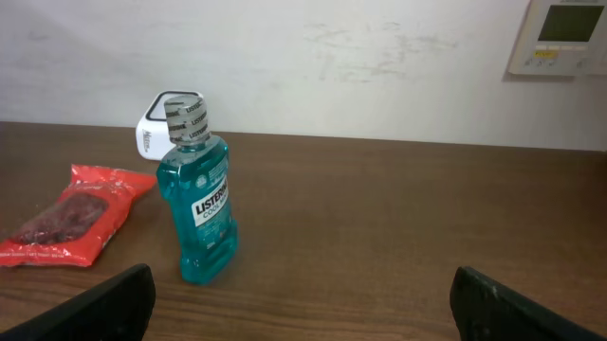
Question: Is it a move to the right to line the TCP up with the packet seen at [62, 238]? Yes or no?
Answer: No.

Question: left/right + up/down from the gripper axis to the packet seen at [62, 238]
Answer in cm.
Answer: Left by 24.2 centimeters; down by 12.0 centimeters.

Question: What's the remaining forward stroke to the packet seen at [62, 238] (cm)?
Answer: 17.8 centimeters.

